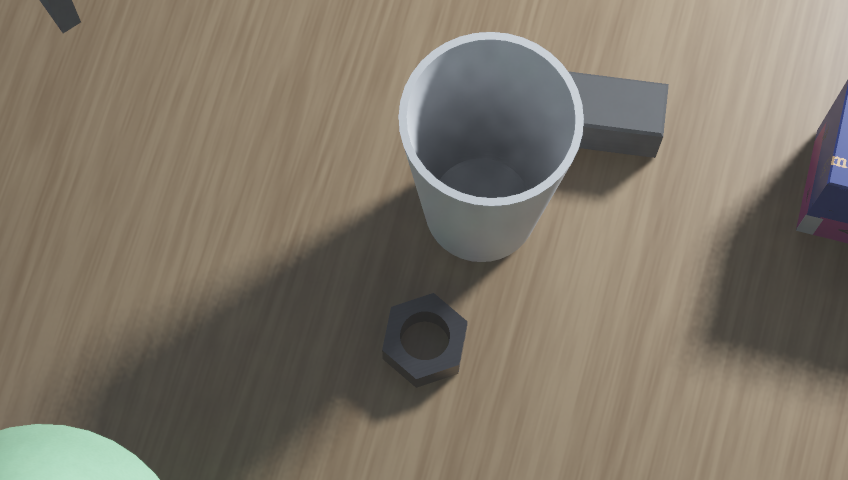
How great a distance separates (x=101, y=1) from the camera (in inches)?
32.57

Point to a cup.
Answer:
(488,140)

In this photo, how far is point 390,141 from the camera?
809 mm

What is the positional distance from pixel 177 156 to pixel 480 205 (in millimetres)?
176

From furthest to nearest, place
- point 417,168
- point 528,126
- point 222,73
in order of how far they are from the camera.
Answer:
point 222,73
point 528,126
point 417,168

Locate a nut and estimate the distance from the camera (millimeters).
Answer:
(431,314), 773 millimeters

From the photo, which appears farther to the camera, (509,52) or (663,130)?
(663,130)

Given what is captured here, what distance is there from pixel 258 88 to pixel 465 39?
142 millimetres

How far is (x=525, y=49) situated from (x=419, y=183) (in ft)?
0.21

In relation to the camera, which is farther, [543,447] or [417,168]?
[543,447]

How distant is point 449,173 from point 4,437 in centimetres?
31.3

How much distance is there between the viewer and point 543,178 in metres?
0.77

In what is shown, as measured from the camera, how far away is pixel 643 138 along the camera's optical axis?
2.578 ft

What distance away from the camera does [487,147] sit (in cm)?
79.2

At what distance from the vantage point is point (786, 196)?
803 mm

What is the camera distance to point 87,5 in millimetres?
827

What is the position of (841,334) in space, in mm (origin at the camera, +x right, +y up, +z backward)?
(175, -40, -786)

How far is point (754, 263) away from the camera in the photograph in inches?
31.27

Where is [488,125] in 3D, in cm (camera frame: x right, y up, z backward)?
(2.7, 4.7, -77.3)
